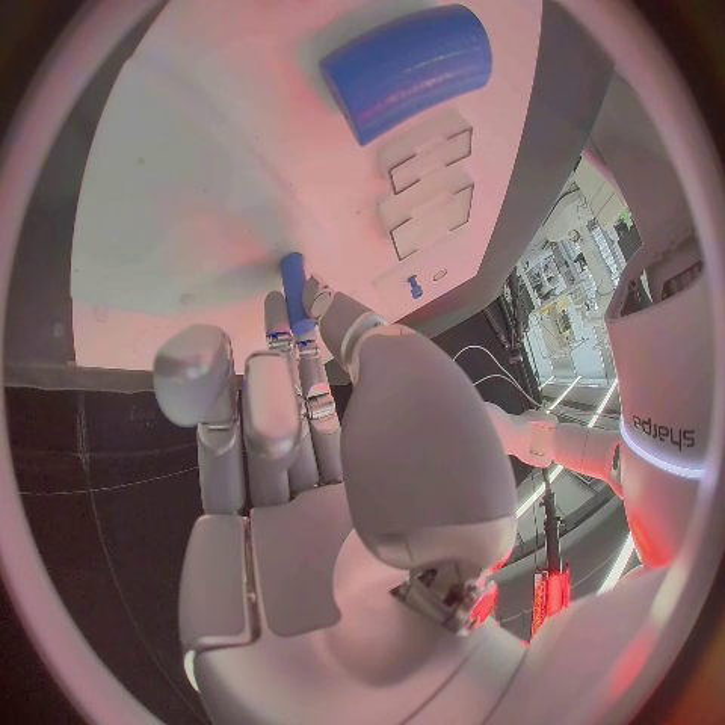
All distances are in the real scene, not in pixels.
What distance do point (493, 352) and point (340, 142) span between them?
81.4cm

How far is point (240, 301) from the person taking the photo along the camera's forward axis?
5.44 inches

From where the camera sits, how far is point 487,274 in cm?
34.2

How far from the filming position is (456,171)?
0.331 feet

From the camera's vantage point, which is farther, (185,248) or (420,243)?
(420,243)

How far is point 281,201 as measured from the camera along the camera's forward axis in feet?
0.300

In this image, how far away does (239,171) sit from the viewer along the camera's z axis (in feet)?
0.220

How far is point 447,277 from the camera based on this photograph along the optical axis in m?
0.274

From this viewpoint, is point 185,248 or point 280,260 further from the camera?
point 280,260

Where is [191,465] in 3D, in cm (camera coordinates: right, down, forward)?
(-58.2, 29.7, 54.6)

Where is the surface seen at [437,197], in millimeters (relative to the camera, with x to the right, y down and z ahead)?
(55, -89, 115)

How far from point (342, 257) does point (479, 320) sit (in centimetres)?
73.5

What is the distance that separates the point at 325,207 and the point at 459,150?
89 mm

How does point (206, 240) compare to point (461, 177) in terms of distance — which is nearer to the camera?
point (206, 240)

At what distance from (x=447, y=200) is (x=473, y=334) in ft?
2.312

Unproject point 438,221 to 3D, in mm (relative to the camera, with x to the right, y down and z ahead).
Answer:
(63, -85, 132)

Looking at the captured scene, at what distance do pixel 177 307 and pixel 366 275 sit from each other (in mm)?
164

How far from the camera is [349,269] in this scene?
0.175m

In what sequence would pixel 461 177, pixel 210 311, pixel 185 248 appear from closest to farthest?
pixel 185 248 → pixel 461 177 → pixel 210 311

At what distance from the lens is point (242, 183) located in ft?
0.236

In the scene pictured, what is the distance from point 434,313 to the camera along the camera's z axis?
17.22 inches

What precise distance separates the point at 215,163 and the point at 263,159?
2.2 centimetres

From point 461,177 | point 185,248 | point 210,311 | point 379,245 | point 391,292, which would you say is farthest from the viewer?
point 391,292
